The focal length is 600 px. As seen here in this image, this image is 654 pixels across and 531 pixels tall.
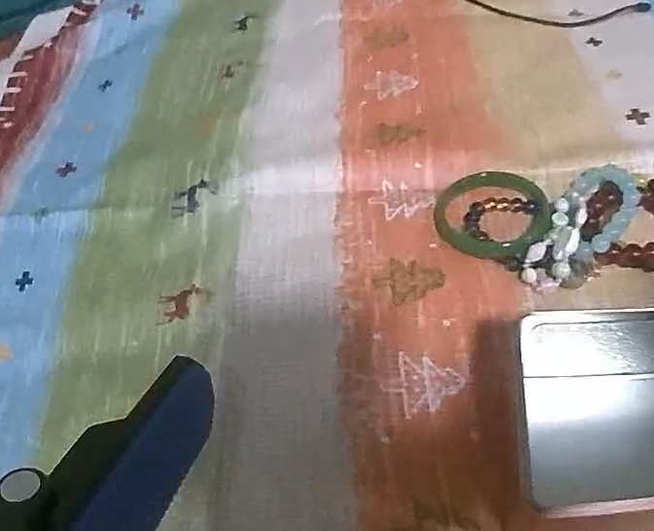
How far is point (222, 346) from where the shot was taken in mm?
338

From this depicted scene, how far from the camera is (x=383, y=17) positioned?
53.2cm

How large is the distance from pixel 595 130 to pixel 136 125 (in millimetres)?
371

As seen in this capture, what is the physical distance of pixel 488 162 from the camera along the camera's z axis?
401mm

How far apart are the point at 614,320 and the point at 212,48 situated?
0.441m

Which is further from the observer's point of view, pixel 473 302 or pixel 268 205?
pixel 268 205

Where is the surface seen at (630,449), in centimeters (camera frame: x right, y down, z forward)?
(14.5, 9.6, 26.0)

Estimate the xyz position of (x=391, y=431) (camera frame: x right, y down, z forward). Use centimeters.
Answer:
(3.0, 8.3, 29.0)

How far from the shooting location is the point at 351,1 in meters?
0.555

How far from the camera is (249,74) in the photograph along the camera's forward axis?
1.634 feet

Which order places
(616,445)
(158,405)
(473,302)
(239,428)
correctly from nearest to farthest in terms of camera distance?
1. (158,405)
2. (616,445)
3. (239,428)
4. (473,302)

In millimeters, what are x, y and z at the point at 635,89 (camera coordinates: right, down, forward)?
(251, -144, 429)

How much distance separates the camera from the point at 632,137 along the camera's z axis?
39.6 cm

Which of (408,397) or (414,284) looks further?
(414,284)

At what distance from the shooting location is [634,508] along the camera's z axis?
0.633ft

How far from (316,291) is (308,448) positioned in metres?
0.097

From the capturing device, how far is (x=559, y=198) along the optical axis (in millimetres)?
368

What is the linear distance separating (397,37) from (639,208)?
0.270 metres

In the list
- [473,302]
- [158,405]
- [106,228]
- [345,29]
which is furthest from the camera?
[345,29]

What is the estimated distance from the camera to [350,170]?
41.0 cm

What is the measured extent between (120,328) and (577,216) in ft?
0.957

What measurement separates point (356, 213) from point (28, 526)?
329mm

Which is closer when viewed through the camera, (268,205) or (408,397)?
(408,397)
